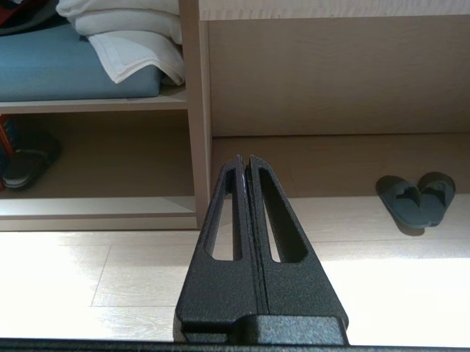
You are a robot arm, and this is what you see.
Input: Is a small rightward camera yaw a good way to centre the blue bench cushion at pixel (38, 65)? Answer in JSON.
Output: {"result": "no"}
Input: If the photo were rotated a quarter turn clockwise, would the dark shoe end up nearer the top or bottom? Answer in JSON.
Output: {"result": "bottom"}
